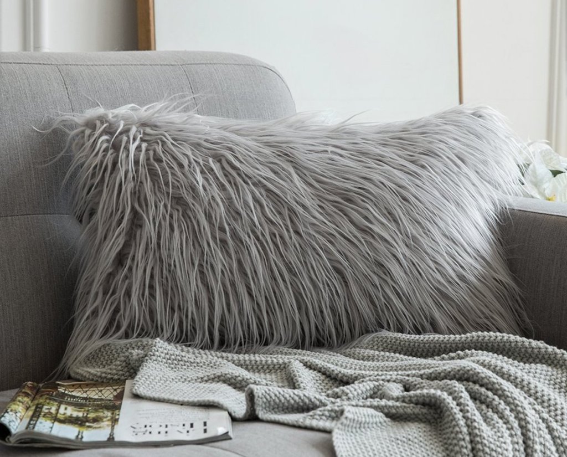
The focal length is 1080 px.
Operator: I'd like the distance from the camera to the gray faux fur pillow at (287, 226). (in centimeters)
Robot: 138.0
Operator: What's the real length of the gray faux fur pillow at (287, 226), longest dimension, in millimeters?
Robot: 528
